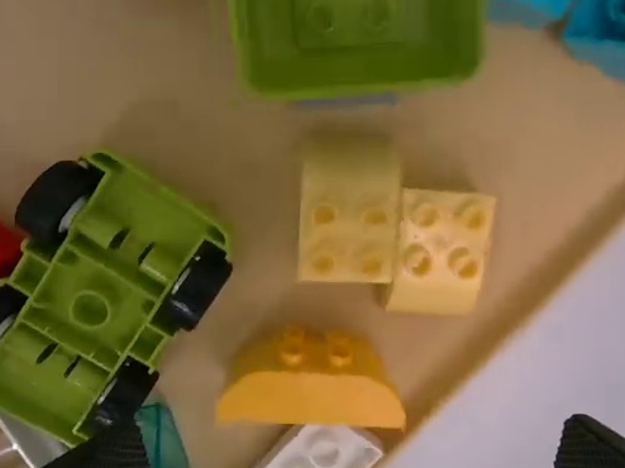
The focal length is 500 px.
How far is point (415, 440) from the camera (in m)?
0.216
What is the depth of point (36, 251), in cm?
15.8
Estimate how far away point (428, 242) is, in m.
0.176
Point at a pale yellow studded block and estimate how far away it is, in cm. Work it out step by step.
Location: (353, 172)
Endpoints: (348, 281), (351, 135)
Size in pixels = sqrt((351 - 348)**2 + (281 - 135)**2) = 146 px
Real size ~ 5.4 cm
Distance = focal length * real size / size in pixels = 500 * 5.4 / 146 = 18.5 cm
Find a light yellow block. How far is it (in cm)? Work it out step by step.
Location: (445, 227)
Endpoints: (426, 313), (451, 192)
Size in pixels = sqrt((451 - 426)**2 + (313 - 192)**2) = 124 px
Real size ~ 4.5 cm
Distance = focal length * real size / size in pixels = 500 * 4.5 / 124 = 18.1 cm
